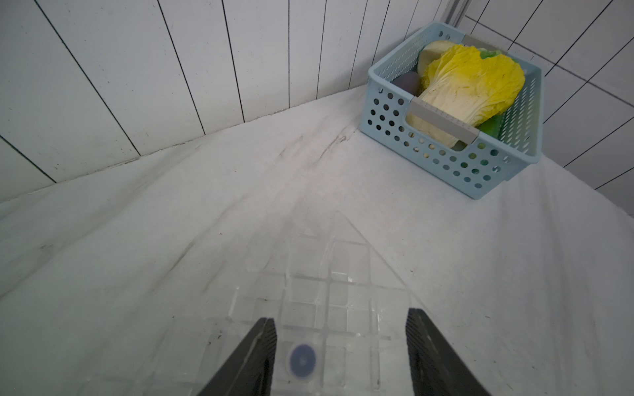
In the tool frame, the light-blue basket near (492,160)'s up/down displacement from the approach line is 1.4 cm up.
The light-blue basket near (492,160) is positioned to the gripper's right.
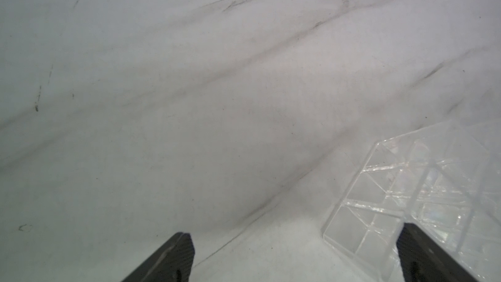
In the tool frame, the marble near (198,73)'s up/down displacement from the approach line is 4.8 cm up.
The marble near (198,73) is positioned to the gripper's left.
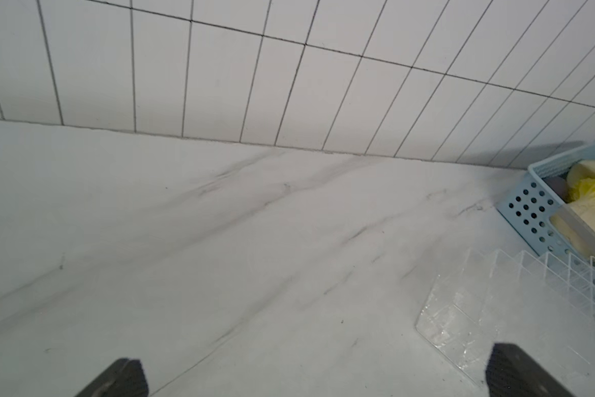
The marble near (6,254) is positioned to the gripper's left.
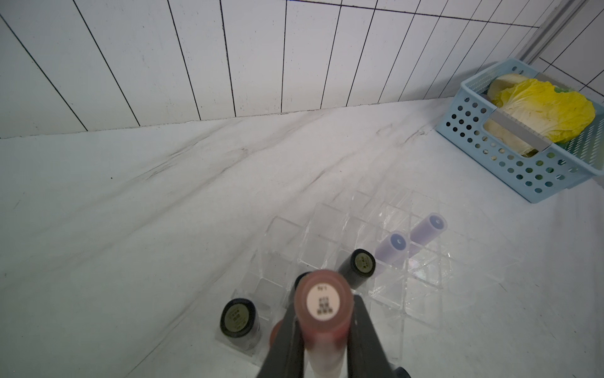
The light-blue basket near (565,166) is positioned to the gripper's right.
